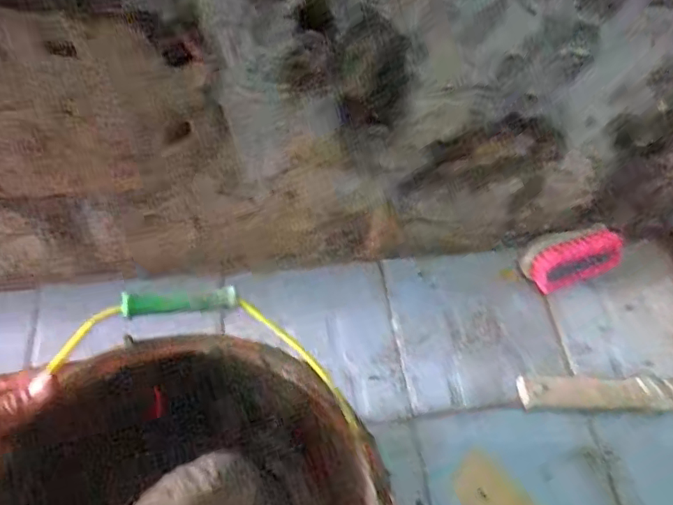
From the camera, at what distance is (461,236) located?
0.700m

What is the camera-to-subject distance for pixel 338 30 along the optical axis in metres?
0.432

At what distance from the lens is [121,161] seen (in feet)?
1.708

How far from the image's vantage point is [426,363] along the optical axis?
633 mm

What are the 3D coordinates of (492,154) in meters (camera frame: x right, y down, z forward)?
(0.169, -0.106, 0.592)

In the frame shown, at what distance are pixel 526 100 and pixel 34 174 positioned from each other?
1.555 ft

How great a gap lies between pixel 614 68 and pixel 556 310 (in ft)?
0.988

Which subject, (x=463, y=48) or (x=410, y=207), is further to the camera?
(x=410, y=207)

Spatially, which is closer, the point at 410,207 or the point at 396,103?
the point at 396,103

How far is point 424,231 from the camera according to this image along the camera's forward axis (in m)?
0.682

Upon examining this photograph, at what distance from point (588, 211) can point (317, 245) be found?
348 millimetres

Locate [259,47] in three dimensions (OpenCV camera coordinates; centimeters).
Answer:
(-6.1, -16.1, 43.1)

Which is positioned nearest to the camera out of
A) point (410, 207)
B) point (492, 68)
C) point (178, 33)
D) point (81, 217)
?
point (178, 33)

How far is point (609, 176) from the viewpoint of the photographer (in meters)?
0.648

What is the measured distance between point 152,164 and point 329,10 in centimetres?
23.1

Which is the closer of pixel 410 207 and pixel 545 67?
pixel 545 67

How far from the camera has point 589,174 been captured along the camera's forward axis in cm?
64.3

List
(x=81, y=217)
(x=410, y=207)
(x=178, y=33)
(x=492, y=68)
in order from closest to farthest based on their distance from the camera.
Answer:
(x=178, y=33)
(x=492, y=68)
(x=81, y=217)
(x=410, y=207)

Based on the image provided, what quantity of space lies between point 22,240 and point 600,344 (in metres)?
0.664

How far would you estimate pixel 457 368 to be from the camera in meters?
0.636

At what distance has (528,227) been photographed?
2.319ft

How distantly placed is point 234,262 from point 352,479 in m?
0.331

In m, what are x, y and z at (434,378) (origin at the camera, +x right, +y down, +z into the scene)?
(0.112, 0.144, 0.625)
